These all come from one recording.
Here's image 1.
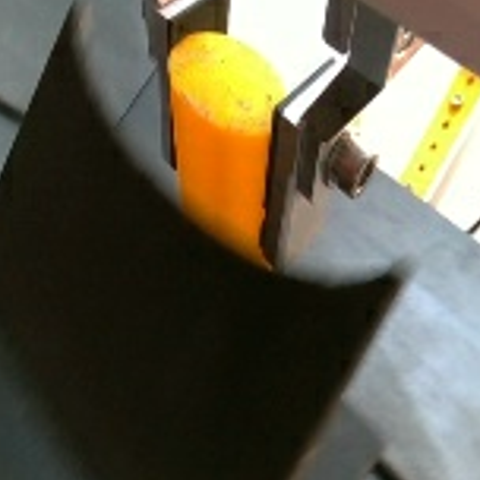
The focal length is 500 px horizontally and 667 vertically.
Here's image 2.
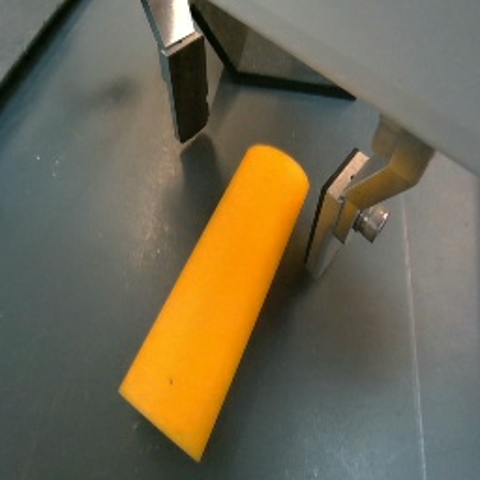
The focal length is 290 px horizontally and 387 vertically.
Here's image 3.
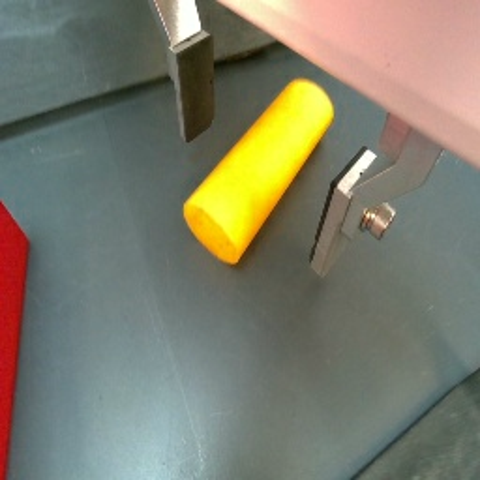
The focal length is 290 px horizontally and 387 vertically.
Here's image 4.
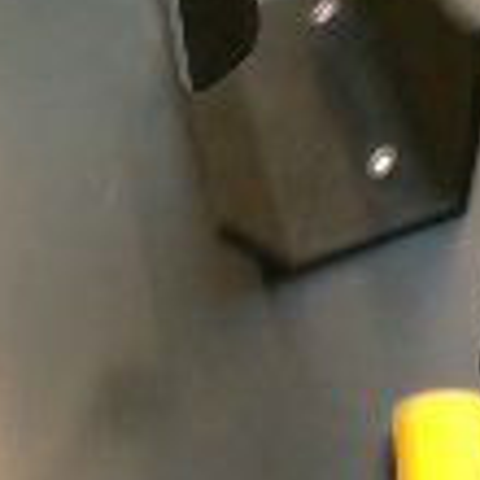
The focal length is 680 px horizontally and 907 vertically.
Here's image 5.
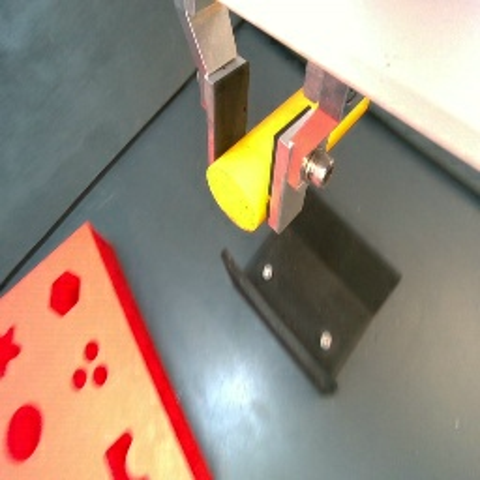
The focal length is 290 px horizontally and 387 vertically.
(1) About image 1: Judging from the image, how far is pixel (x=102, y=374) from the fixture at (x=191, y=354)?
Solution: 1.1 inches
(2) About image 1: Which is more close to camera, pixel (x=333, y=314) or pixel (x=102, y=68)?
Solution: pixel (x=333, y=314)
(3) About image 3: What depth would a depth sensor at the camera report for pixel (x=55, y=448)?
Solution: 4.3 inches
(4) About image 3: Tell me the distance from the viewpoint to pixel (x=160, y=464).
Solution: 4.2 inches
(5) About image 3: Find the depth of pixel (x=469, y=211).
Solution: 6.5 inches
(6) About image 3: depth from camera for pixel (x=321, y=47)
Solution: 2.7 inches
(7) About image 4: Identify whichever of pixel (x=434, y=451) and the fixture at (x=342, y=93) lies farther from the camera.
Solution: the fixture at (x=342, y=93)
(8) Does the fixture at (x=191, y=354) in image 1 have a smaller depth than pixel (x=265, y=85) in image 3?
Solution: yes
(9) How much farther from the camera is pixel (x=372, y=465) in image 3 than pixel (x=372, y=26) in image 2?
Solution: 1.9 inches
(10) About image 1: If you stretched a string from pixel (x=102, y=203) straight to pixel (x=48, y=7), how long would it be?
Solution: 13.3 inches
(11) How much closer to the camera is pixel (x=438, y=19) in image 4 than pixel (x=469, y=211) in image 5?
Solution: 1.8 inches
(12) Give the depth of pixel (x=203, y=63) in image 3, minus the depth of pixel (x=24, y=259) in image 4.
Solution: -5.9 inches
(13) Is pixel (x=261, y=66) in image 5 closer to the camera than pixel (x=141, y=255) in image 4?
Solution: no
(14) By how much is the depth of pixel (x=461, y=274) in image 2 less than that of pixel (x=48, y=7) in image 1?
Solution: 11.2 inches
